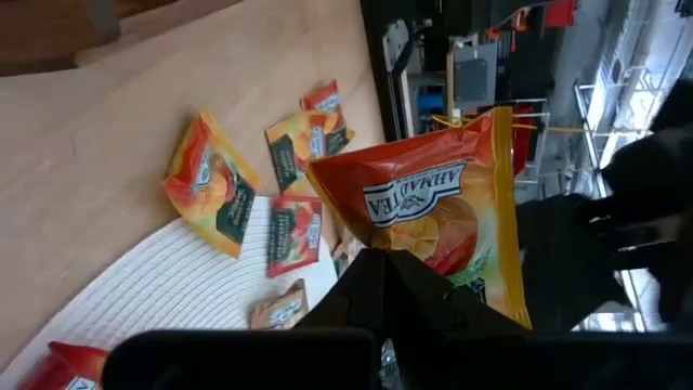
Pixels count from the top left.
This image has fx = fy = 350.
1. Which has the lower depth value, the orange sachet seen at (434, 230) or the spot at (549, 138)?
A. the orange sachet seen at (434, 230) B. the spot at (549, 138)
A
2. Give me the direct distance from the spot at (465, 247) to the spot at (374, 191).
A. 3.7 cm B. 6.4 cm
A
3. nearer the camera? the spot at (545, 98) or the spot at (374, 191)
A. the spot at (374, 191) B. the spot at (545, 98)
A
4. From the spot at (549, 138), how far is the orange sachet seen at (434, 230)?
A. 250.0 cm B. 521.6 cm
B
5. Can you tell how far the spot at (406, 232) is from the camera?
A. 10.7 cm B. 7.1 cm C. 16.0 cm D. 4.8 cm
A
